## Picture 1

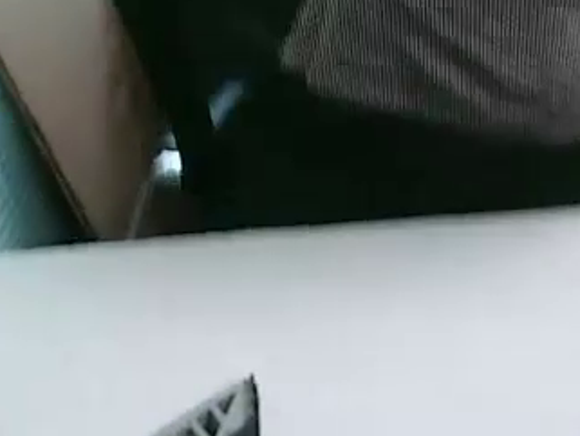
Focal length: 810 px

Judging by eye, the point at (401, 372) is 368 millimetres from the camera.
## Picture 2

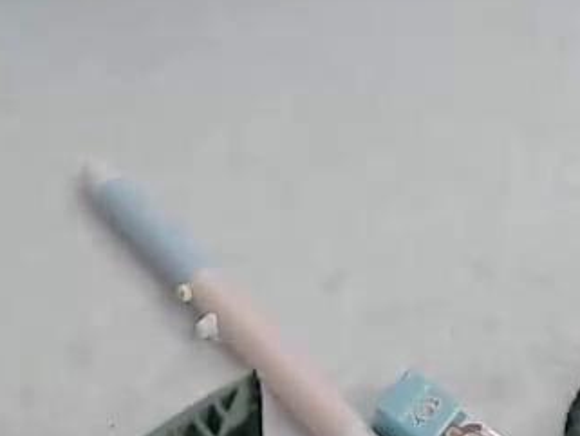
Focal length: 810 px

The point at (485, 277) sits 234 millimetres from the camera.
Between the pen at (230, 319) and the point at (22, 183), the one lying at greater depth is the point at (22, 183).
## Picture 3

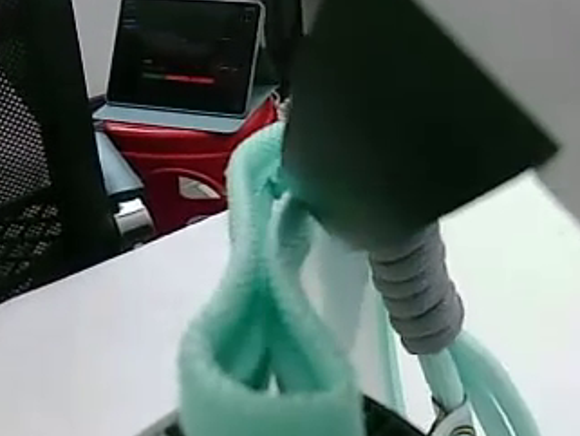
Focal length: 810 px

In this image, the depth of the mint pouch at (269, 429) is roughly 92 millimetres.
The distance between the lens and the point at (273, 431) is 91 millimetres.
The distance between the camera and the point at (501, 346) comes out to 354 millimetres.
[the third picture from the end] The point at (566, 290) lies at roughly 396 millimetres from the camera.
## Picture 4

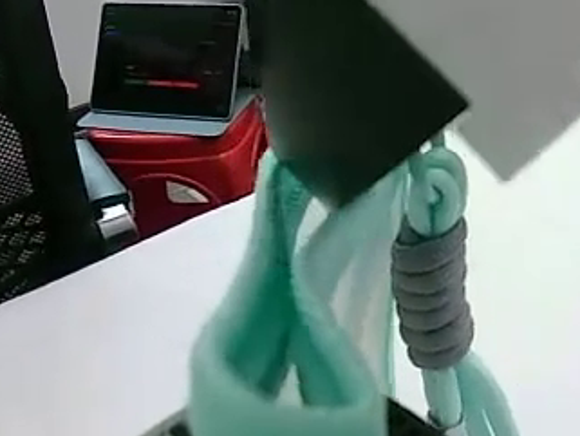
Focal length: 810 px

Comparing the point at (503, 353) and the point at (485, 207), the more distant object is the point at (485, 207).
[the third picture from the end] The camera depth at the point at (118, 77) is 295 millimetres.
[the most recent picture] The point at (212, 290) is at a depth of 382 millimetres.
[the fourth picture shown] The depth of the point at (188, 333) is 361 millimetres.
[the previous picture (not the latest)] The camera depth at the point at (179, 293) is 394 millimetres.
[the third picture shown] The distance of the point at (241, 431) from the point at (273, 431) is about 4 millimetres.
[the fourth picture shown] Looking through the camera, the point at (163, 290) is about 385 millimetres away.
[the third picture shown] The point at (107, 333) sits 375 millimetres from the camera.
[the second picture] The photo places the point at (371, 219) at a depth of 249 millimetres.
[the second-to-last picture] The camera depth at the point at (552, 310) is 371 millimetres.
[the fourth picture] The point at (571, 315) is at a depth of 355 millimetres.
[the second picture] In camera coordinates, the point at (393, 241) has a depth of 244 millimetres.
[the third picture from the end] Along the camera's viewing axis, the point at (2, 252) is 248 millimetres out.
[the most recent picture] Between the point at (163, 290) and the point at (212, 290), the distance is 23 millimetres.
